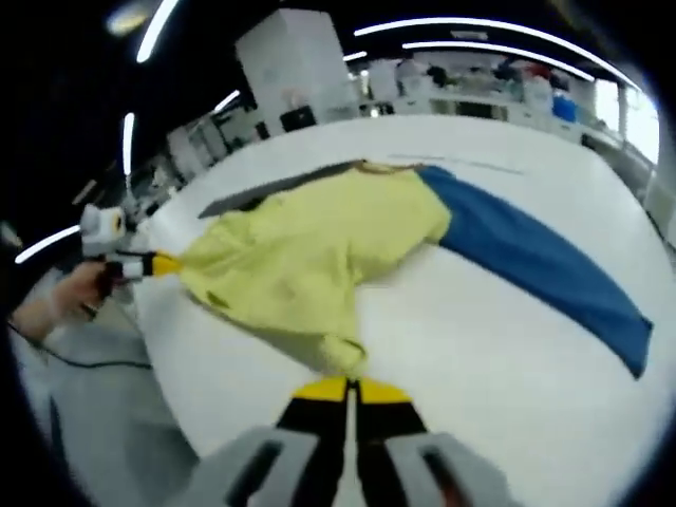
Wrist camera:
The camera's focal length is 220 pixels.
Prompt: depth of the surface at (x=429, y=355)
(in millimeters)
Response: 149 mm

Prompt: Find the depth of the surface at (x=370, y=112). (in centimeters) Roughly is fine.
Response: 275 cm

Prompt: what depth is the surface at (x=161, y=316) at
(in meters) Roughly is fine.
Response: 0.26 m

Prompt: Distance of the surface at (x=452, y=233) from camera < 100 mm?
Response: No

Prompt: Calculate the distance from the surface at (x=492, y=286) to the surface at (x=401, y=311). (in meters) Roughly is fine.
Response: 0.09 m

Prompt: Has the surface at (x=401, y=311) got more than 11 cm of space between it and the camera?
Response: Yes

